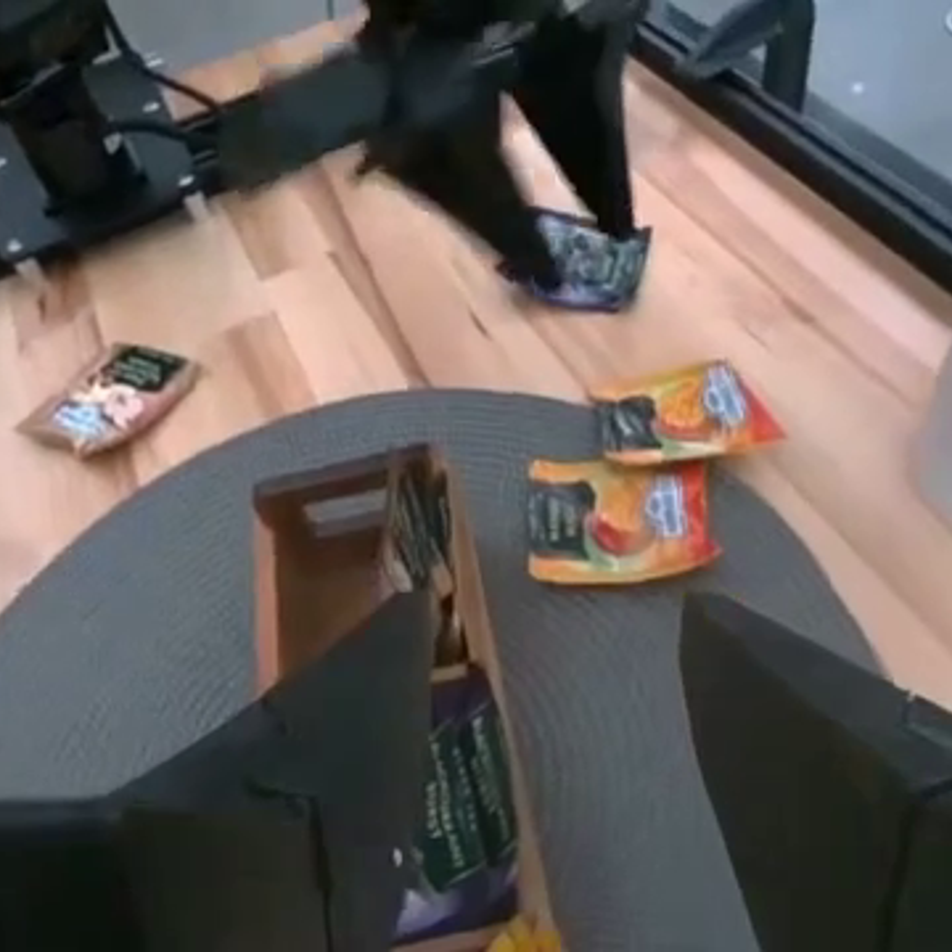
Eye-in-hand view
What translation, sideways and vertical only, points the jaws at the dark sachet at <588, 257> in cm? Answer in a sentence. To aim the arm at the dark sachet at <588, 257>, jog it 4.4 centimeters to the right and 0.8 centimeters up.
How far must the jaws travel forward to reach the level of the dark sachet at <588, 257> in cm? Answer in a sentence. The along-axis distance from the fingertips to the dark sachet at <588, 257> works out to 37.0 centimeters.
